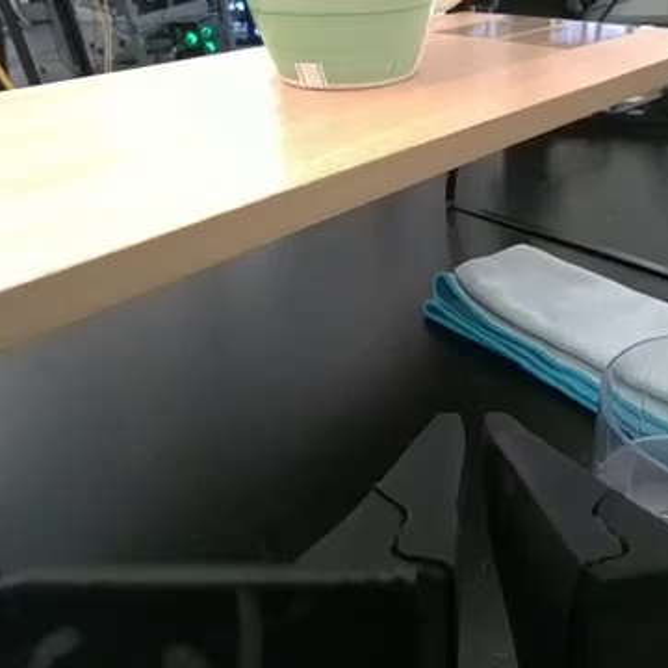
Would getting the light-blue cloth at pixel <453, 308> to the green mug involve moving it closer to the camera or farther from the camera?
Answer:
closer
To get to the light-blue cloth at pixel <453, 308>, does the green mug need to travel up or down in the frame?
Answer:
down
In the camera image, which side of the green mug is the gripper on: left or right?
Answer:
right
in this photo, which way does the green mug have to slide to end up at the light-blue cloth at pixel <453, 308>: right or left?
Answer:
right
